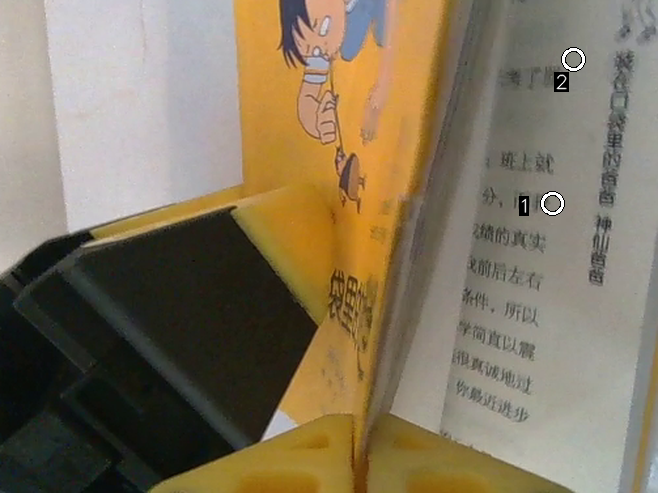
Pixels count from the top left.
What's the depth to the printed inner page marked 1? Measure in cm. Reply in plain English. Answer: The printed inner page marked 1 has a depth from the camera of 11.5 cm.
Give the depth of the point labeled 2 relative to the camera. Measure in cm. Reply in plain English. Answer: The camera depth at the point labeled 2 is 10.7 cm.
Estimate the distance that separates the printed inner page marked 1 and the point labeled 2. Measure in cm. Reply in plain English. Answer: The 3D distance between the printed inner page marked 1 and the point labeled 2 comes to 3.1 cm.
